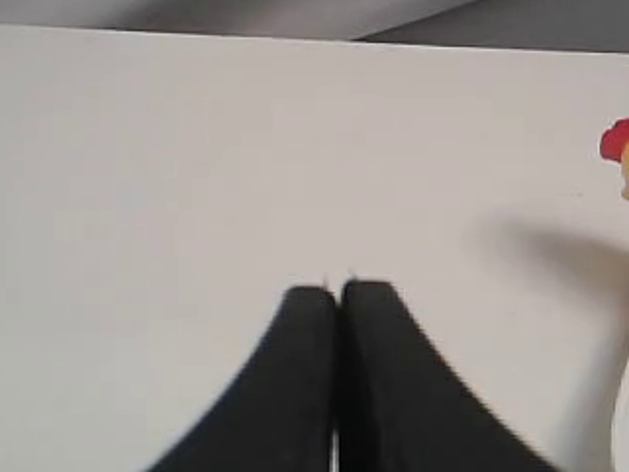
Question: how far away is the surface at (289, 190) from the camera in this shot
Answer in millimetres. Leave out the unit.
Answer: 489

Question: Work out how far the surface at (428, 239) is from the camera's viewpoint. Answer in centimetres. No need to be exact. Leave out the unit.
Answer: 46

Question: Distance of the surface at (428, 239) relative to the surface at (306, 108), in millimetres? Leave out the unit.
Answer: 140

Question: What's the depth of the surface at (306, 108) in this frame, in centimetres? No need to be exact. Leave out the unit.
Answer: 56

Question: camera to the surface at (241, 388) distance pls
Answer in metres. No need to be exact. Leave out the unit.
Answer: 0.09

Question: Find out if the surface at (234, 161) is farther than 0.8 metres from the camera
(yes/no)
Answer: no

